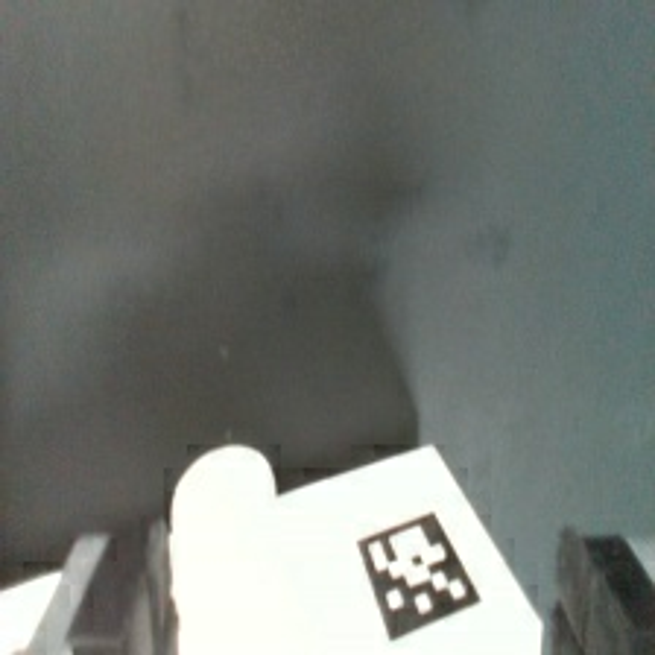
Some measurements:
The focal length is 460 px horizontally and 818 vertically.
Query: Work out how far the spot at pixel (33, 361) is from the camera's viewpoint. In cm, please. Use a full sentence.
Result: In camera coordinates, the spot at pixel (33, 361) has a depth of 9.8 centimeters.
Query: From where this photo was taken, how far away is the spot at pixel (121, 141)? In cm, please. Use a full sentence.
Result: The spot at pixel (121, 141) lies at roughly 9.6 centimeters from the camera.
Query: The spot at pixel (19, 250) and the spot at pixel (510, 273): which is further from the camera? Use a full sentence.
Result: Comparing how far the spot at pixel (19, 250) and the spot at pixel (510, 273) are from the camera, the farther is the spot at pixel (510, 273).
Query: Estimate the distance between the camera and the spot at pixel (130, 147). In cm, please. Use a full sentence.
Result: From the lens, the spot at pixel (130, 147) is about 9.7 centimeters away.
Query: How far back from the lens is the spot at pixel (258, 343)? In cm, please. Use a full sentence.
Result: Looking through the camera, the spot at pixel (258, 343) is about 11.2 centimeters away.
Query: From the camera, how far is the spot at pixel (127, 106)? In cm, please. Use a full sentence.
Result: The depth of the spot at pixel (127, 106) is 9.5 centimeters.
